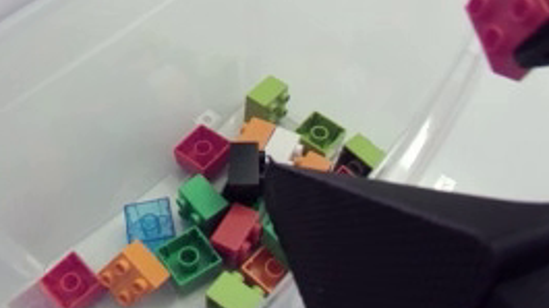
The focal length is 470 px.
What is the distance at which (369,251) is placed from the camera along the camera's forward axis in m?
0.076

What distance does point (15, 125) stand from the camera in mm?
221

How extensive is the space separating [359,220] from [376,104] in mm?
271

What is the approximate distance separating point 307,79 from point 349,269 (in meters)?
0.295

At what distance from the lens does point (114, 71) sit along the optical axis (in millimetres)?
261

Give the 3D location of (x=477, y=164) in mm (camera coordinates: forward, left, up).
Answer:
(376, -174, -17)

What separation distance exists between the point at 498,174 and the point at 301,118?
18.0 cm

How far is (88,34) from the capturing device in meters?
0.233

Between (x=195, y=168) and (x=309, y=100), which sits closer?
(x=195, y=168)

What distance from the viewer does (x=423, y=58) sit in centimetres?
28.5

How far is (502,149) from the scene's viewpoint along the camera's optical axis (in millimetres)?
384

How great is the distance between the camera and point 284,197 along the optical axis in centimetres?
10.5

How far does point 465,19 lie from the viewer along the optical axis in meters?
0.247

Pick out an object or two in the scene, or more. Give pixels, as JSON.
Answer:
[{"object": "clear container", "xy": [83, 56]}]

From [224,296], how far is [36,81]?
16.5 cm

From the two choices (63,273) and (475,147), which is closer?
(63,273)

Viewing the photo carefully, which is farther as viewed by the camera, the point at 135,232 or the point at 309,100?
the point at 309,100

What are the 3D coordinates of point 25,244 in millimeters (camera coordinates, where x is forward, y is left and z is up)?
(271, 155, -66)
